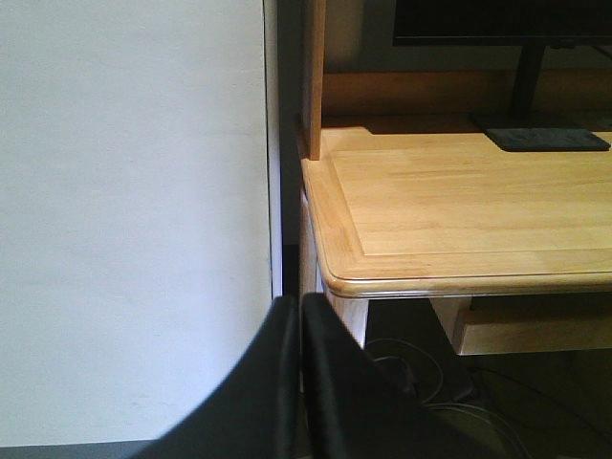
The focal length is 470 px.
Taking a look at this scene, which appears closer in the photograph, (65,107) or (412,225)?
(412,225)

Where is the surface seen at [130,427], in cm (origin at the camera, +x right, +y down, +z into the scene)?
(-33.5, 44.8, 97.1)

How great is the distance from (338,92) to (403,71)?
12.5 centimetres

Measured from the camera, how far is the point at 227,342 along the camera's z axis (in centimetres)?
88.4

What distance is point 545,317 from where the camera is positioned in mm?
512

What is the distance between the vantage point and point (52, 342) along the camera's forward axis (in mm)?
858

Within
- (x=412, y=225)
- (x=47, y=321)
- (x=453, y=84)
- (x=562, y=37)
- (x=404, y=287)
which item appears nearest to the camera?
(x=404, y=287)

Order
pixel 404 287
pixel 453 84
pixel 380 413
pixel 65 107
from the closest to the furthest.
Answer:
pixel 380 413
pixel 404 287
pixel 65 107
pixel 453 84

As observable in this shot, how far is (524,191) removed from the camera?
63.1 centimetres

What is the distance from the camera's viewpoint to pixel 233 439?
0.202 feet

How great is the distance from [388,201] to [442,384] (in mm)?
886

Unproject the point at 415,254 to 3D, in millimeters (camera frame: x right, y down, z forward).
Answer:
(127, 50, 502)

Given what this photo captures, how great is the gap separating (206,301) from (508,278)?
52.8 cm

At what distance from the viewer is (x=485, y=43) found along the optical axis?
722 mm

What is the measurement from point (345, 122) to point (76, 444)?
0.850 m

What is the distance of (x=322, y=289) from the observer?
51.5 cm

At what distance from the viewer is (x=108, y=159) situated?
2.302 ft

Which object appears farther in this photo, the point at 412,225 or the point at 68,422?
the point at 68,422

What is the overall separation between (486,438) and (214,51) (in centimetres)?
109.0

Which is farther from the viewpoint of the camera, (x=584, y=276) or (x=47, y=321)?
(x=47, y=321)

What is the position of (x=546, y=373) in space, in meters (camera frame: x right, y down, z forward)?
(0.702, 0.462, 1.332)

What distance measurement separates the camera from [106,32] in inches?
24.23

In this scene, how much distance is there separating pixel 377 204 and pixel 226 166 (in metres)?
0.247
